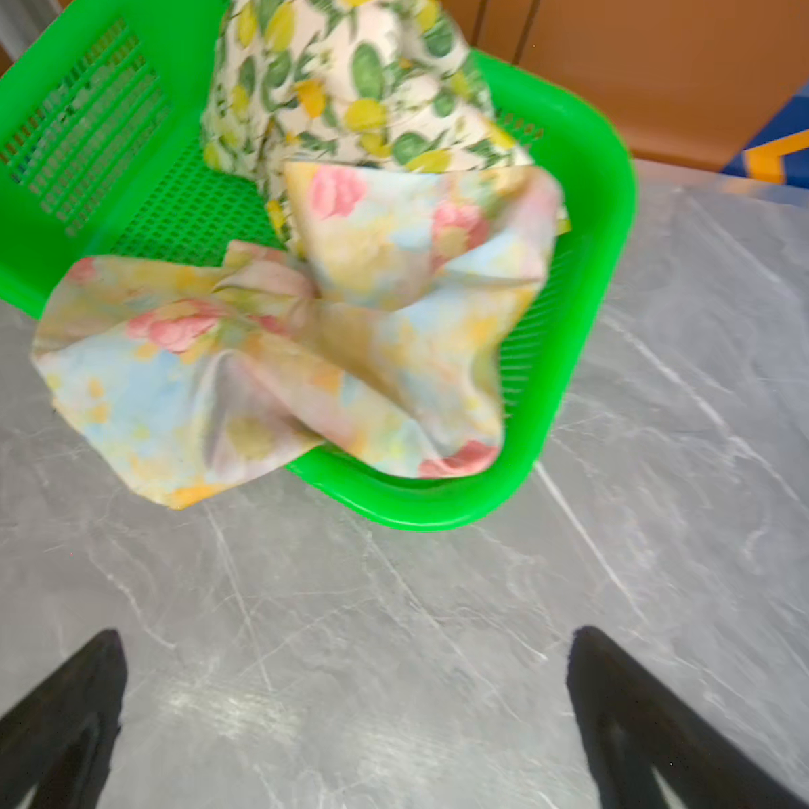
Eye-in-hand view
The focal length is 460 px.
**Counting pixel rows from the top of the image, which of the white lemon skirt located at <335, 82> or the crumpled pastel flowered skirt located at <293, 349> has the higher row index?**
the crumpled pastel flowered skirt

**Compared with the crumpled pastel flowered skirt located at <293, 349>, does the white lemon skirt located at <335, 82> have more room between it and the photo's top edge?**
no

